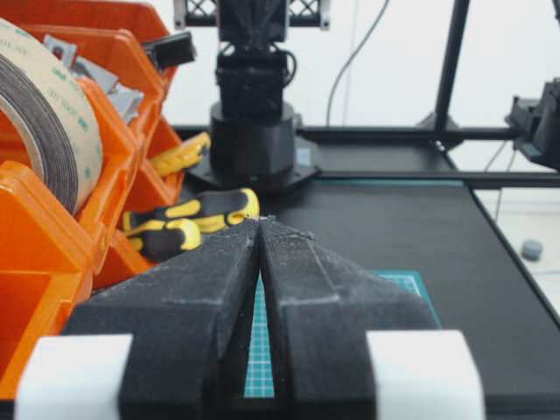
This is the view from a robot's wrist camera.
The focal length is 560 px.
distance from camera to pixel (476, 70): 2009 mm
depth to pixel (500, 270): 641 mm
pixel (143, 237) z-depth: 373 mm
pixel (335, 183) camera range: 809 mm
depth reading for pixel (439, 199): 780 mm
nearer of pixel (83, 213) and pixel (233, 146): pixel (83, 213)
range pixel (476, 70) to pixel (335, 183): 1440 mm
